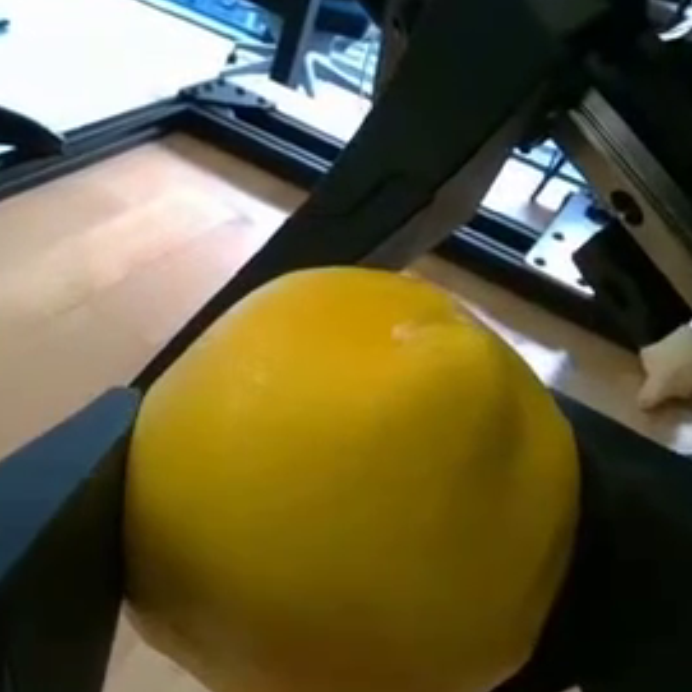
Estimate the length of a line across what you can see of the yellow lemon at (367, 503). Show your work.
True size ≈ 4.6 cm
Edge pixels: (126, 503), (575, 503)
Size in pixels = 575 - 126 = 449 px
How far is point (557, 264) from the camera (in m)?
0.562
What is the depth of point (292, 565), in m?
0.076
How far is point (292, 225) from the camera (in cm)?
11.8
